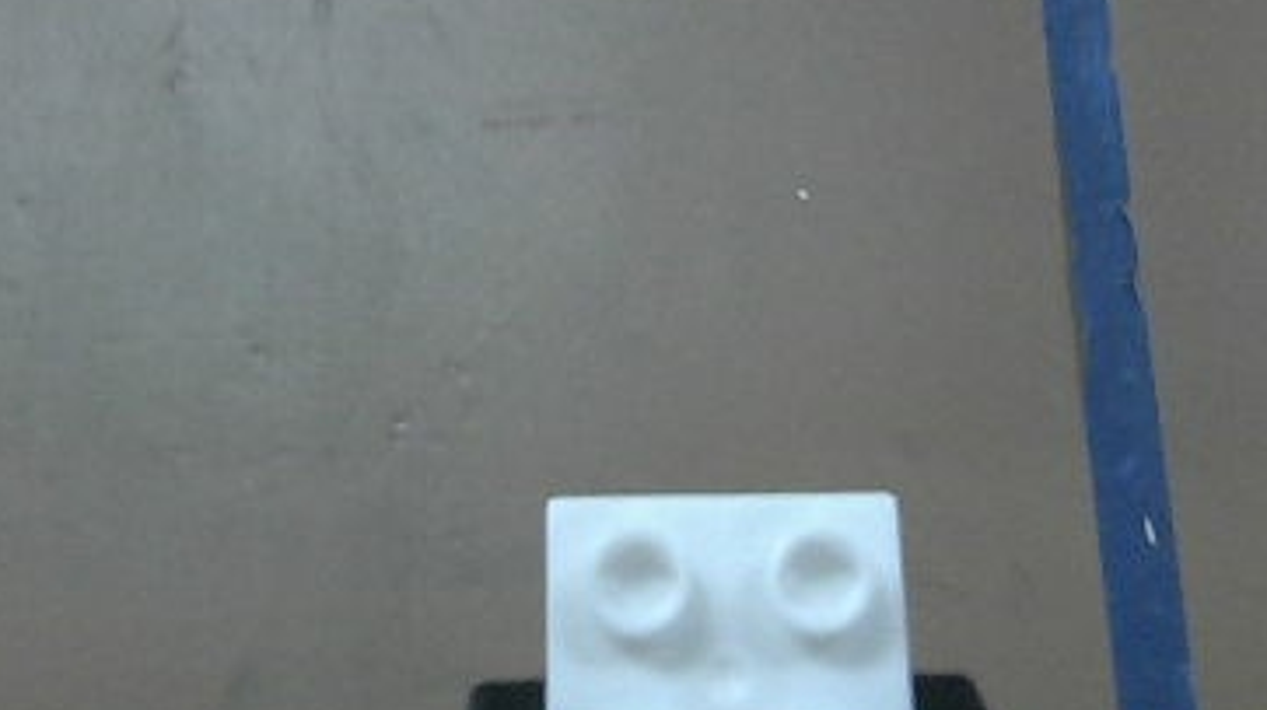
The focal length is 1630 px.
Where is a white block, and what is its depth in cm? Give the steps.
Position in the image: (729, 669)
Edges: (546, 687), (907, 681)
Size in the image = sqrt((907 - 546)^2 + (687 - 681)^2) = 361 px
Real size ≈ 3.1 cm
Distance from the camera = focal length * real size / size in the image = 1630 * 3.1 / 361 = 14.0 cm
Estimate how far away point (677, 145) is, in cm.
24.9
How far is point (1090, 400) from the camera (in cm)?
22.6
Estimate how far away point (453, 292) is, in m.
0.25
